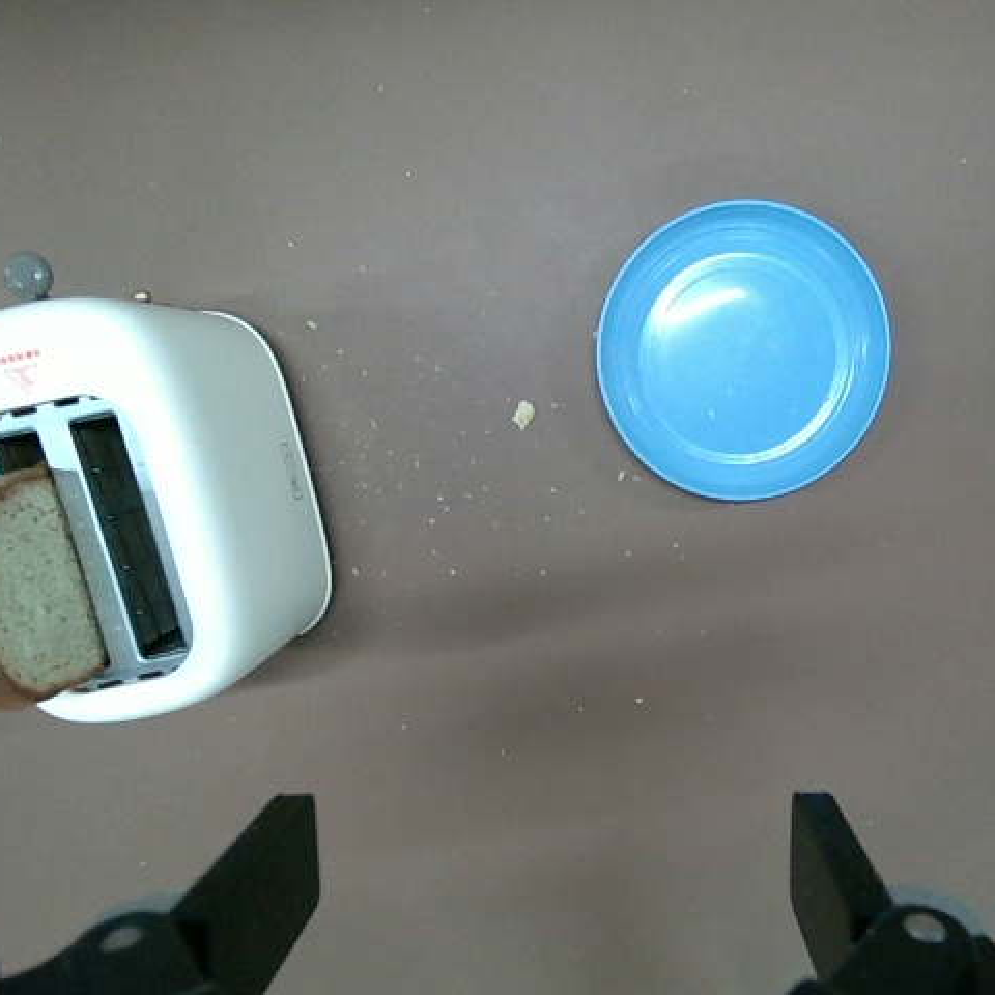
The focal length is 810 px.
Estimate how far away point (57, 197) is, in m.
0.537
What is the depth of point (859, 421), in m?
0.554
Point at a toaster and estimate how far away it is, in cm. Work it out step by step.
Location: (152, 405)
Opposite edges: (76, 299), (187, 705)
Size in pixels = √((187 − 76)² + (705 − 299)²) = 421 px
True size ≈ 21.4 cm
Depth = focal length × true size ÷ size in pixels = 810 × 21.4 ÷ 421 = 41.2 cm
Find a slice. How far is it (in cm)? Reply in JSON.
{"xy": [17, 627], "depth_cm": 36.7}
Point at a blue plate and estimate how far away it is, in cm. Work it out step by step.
Location: (747, 332)
Opposite edges: (744, 202), (744, 500)
Size in pixels = 500 − 202 = 298 px
True size ≈ 20.0 cm
Depth = focal length × true size ÷ size in pixels = 810 × 20.0 ÷ 298 = 54.4 cm
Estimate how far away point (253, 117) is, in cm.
53.2
